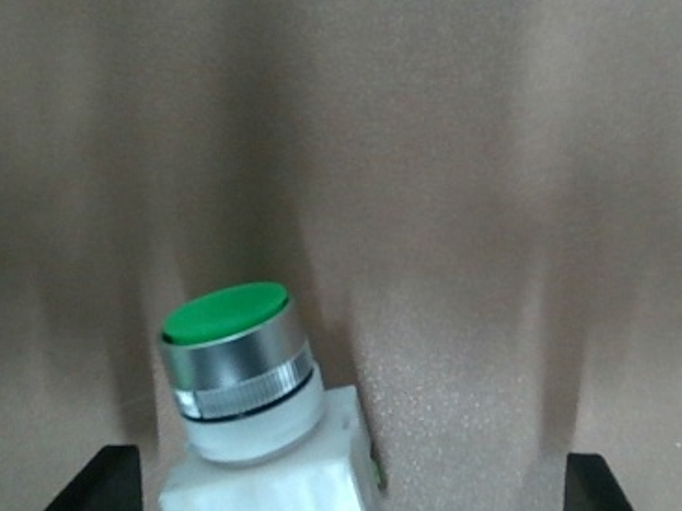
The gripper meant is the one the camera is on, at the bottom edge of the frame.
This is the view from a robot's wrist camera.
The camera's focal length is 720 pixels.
What distance is the green cap from the robot's fingertips? Answer in a sentence.
The green cap lies roughly 6.2 centimetres from the fingertips.
